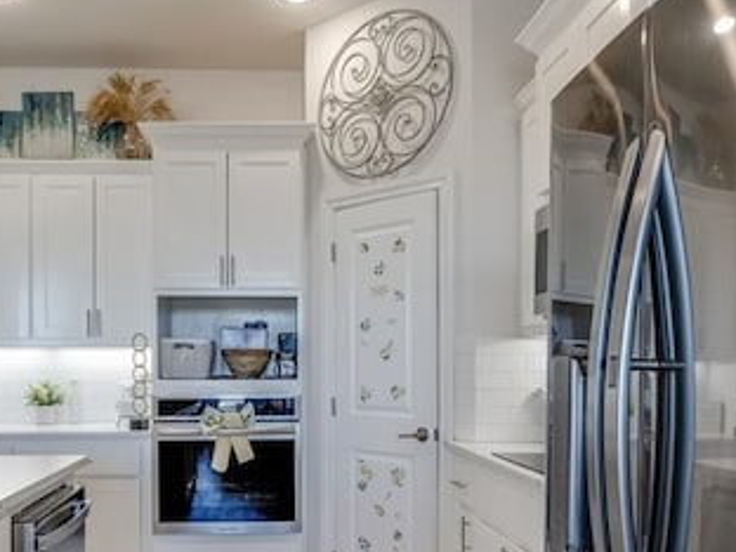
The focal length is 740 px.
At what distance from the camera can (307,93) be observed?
4.12 metres

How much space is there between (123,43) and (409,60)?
1637 millimetres

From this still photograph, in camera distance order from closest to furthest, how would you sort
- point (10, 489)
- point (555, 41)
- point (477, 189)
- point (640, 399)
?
point (640, 399), point (10, 489), point (555, 41), point (477, 189)

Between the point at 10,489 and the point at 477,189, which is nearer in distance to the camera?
the point at 10,489

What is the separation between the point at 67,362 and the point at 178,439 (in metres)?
1.07

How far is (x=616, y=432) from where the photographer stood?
3.45 ft

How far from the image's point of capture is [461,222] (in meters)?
3.47

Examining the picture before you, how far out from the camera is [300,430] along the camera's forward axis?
376cm

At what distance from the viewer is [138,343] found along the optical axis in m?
4.05

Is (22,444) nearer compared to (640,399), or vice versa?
(640,399)

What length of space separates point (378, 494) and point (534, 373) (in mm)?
940

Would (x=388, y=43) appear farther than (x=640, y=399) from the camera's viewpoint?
Yes

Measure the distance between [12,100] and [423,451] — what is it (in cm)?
319

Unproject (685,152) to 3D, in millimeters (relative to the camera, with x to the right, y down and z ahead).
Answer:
(427, -162, 1095)

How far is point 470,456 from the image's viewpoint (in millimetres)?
2997

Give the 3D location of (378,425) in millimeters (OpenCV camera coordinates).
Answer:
(45, 741, 3604)

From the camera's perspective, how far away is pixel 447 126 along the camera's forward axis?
3599mm

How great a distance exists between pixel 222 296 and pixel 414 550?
1.60 m

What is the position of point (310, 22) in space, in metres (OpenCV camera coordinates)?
(-0.32, -1.32, 4.09)

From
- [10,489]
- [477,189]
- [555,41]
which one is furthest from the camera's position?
[477,189]

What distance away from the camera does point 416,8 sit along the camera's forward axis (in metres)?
3.77

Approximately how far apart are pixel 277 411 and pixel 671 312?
294 cm

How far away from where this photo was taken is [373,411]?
364cm
